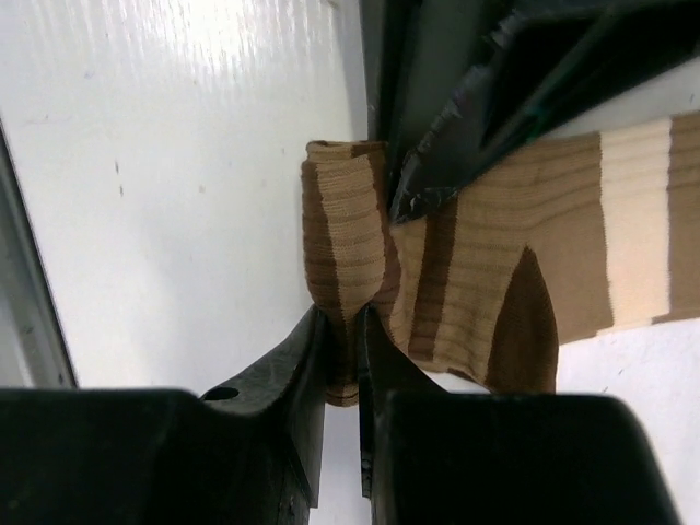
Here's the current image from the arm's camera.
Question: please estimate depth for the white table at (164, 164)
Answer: The white table at (164, 164) sits about 14.5 centimeters away.

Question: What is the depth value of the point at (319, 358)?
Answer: Looks like 11.1 centimeters.

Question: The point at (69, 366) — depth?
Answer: Roughly 16.7 centimeters.

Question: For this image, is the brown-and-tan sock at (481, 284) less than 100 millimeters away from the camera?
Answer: no

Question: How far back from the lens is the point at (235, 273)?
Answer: Its depth is about 15.9 centimeters.

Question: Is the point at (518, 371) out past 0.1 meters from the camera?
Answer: yes

